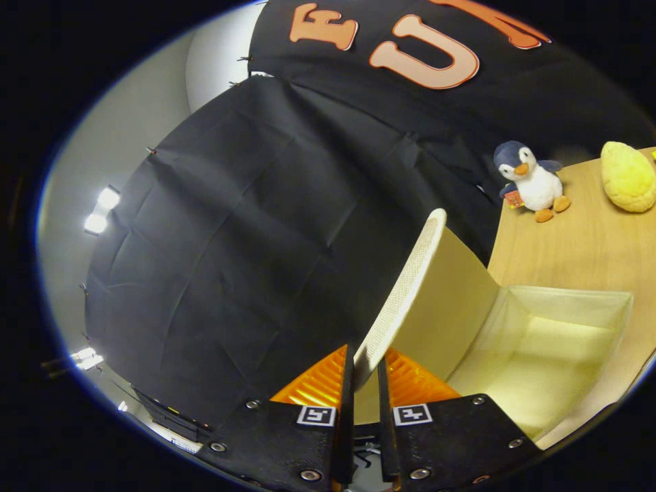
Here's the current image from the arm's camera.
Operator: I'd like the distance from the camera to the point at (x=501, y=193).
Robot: It's 439 mm away.
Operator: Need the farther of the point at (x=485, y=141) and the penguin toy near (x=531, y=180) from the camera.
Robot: That would be the point at (x=485, y=141).
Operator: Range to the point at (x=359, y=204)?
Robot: I'd say 766 mm.
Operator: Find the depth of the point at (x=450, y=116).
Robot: Roughly 548 mm.
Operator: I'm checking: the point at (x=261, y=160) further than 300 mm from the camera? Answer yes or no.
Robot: Yes.
